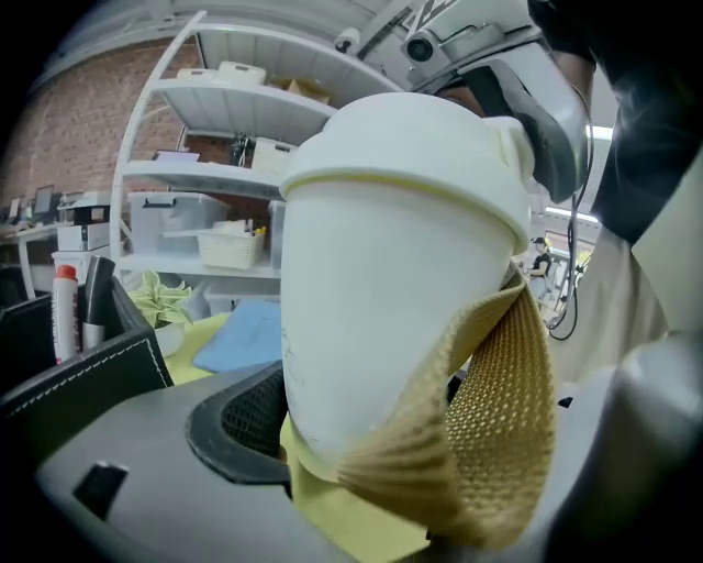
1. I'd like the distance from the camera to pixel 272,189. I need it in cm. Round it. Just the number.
71
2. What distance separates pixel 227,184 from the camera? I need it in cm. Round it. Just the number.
63
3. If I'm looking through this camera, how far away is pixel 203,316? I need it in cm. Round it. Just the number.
66
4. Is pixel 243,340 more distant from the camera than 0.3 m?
No.
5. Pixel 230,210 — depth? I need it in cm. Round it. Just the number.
100
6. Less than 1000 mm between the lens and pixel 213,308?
Yes.
